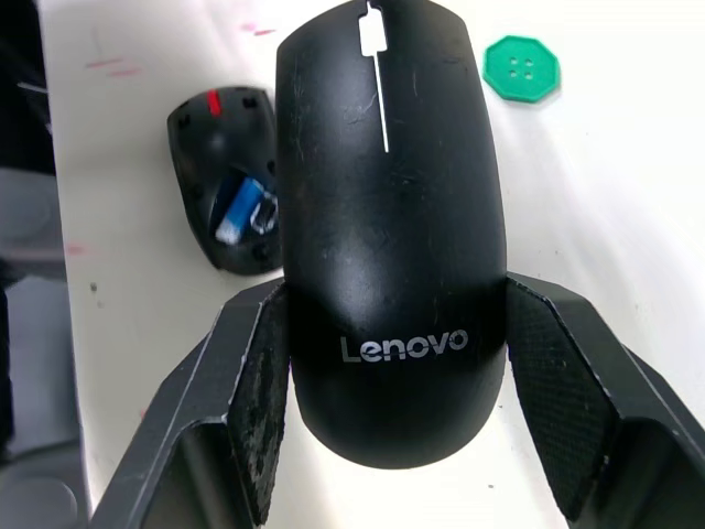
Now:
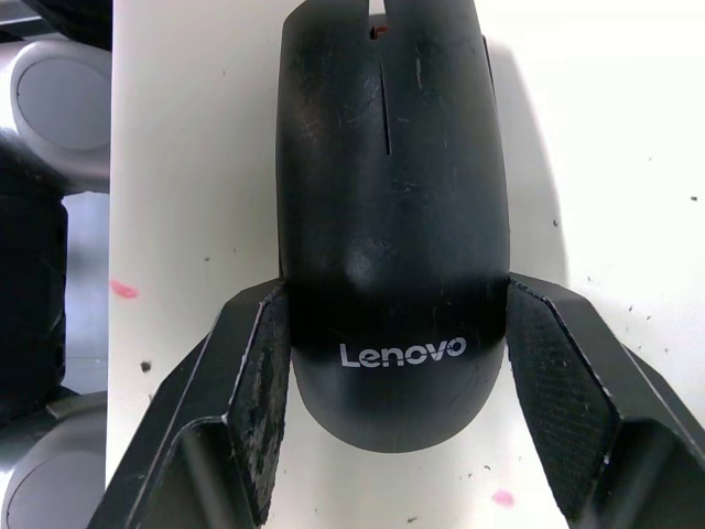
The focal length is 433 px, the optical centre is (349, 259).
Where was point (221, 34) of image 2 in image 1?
[109, 115]
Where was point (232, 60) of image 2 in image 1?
[118, 125]
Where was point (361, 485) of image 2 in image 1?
hidden
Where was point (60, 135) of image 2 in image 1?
out of view
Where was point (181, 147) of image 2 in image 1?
[95, 174]
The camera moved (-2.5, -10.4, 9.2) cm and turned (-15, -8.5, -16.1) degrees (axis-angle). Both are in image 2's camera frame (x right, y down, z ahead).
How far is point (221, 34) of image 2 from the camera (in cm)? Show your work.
Match in image 1: (109, 115)
Lens distortion: small
With the camera's turn undone = (109, 115) rotated by (15, 8.5, 16.1) degrees = (226, -71)
Disparity in y = -71 - 34 = -105 px
Pixels from centre = -71 - 259 = -330 px
Depth = (focal length * move down - pixels from centre * move ahead) / disparity = (433 * (-10.4) - (-330) * 9.2) / (-105) = (-4503.2 - (-3036)) / (-105) = -1467.2 / (-105) = 14.0 cm
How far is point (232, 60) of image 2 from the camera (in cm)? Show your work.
Match in image 1: (118, 125)
Lens distortion: small
With the camera's turn undone = (118, 125) rotated by (15, 8.5, 16.1) degrees = (233, -57)
Disparity in y = -57 - 60 = -117 px
Pixels from centre = -57 - 259 = -316 px
Depth = (focal length * move down - pixels from centre * move ahead) / disparity = (433 * (-10.4) - (-316) * 9.2) / (-117) = (-4503.2 - (-2907.2)) / (-117) = -1596 / (-117) = 13.6 cm
